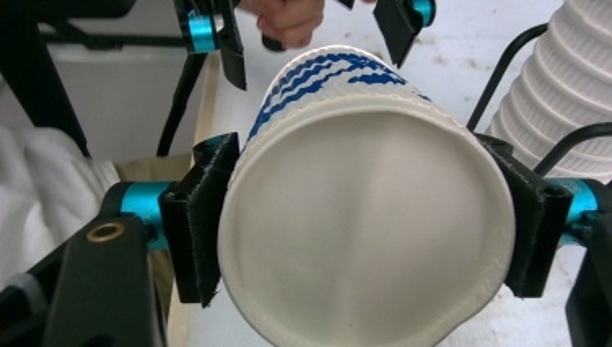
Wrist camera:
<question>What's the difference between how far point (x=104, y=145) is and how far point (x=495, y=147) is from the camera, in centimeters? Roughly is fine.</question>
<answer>105 centimetres.</answer>
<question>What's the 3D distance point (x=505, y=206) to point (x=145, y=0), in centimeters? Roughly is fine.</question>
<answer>191 centimetres.</answer>
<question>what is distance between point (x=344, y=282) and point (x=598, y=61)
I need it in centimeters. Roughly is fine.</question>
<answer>16 centimetres.</answer>
